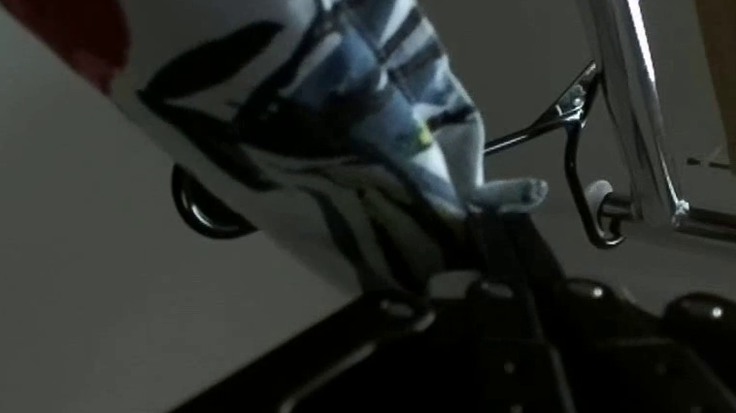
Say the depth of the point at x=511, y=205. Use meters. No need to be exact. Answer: The point at x=511, y=205 sits about 0.16 meters away.
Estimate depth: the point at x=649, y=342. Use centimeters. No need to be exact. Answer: I'd estimate 11 centimeters.
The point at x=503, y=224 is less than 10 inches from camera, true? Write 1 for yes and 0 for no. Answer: 1
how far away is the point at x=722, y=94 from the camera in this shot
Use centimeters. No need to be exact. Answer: Around 126 centimeters.
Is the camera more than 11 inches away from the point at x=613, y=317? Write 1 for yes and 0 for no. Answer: 0
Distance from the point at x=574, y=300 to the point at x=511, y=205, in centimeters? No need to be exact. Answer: Just about 4 centimeters.
